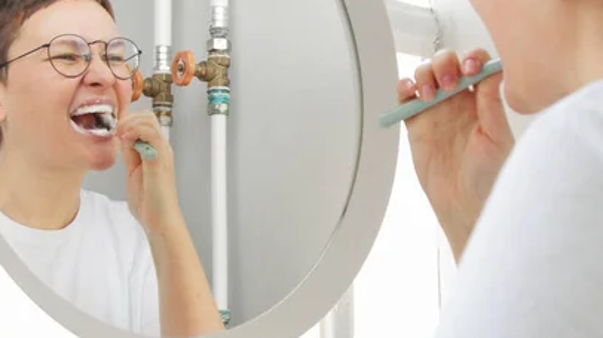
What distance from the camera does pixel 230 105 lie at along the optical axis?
0.83 metres

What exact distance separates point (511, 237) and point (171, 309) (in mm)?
547

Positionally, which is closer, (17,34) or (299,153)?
(17,34)

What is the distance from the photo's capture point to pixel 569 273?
276 millimetres

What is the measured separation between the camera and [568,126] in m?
0.31

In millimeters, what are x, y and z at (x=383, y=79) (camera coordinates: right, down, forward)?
(89, -97, 945)

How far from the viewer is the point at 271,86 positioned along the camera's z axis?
2.87 ft

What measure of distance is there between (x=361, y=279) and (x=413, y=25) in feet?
1.30

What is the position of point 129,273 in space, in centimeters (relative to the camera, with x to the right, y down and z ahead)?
(-15, 9, 77)

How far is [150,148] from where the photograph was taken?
775 mm

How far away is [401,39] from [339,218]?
0.47 meters

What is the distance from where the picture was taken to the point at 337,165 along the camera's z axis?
92 cm

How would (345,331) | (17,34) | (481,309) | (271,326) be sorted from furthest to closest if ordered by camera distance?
(345,331) → (271,326) → (17,34) → (481,309)

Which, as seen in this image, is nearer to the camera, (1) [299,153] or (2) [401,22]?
(1) [299,153]

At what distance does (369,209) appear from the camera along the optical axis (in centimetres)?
94

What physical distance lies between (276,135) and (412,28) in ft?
1.73

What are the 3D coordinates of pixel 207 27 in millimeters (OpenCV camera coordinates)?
(-88, -132, 826)

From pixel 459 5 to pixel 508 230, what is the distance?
1.13 meters

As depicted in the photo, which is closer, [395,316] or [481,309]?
[481,309]

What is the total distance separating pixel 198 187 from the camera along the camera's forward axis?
813mm

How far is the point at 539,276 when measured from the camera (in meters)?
0.28

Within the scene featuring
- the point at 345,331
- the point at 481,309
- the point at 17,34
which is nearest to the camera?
the point at 481,309

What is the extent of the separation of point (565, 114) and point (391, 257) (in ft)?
3.47
